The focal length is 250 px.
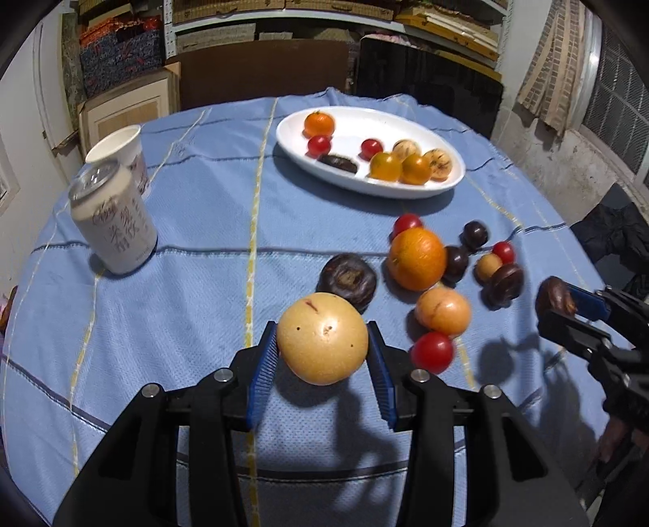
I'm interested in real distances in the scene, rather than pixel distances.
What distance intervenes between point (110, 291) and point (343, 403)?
21.3 centimetres

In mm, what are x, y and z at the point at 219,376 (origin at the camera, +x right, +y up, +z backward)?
(-35, -38, -76)

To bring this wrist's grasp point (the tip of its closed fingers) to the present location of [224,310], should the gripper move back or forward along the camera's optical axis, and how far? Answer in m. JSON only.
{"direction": "forward", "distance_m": 0.039}

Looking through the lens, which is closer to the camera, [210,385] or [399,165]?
[210,385]

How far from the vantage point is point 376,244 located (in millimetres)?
219

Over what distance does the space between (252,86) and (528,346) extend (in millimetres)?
1326

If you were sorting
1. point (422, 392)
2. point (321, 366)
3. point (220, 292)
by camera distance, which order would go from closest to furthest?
point (422, 392)
point (321, 366)
point (220, 292)

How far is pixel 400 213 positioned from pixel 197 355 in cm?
22.9

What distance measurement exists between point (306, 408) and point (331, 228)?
6.06 inches

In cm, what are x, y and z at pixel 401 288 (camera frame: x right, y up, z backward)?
(6.4, -1.7, -19.2)

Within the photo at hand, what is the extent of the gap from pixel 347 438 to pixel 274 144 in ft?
1.157

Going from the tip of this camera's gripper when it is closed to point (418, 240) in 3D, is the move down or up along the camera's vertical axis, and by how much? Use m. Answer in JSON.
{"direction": "up", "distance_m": 0.054}

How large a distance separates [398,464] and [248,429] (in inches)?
4.46

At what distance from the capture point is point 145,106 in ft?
2.585

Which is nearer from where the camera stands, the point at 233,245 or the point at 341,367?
the point at 341,367

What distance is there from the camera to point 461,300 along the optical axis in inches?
5.79

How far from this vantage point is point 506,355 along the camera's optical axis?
0.522 feet

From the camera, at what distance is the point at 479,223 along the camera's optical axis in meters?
0.219

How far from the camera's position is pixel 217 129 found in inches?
14.14

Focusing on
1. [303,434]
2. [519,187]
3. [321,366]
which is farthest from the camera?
[519,187]

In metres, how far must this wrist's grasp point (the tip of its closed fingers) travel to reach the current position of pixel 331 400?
0.049

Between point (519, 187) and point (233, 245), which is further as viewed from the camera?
point (519, 187)

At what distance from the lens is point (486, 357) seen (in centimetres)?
15.9

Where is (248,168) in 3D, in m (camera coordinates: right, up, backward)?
(-0.088, 0.120, -0.279)

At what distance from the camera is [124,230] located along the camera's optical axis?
151mm

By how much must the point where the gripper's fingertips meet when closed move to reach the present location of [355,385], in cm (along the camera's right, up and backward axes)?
(2.2, -4.1, -1.5)

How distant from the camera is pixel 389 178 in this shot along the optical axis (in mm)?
246
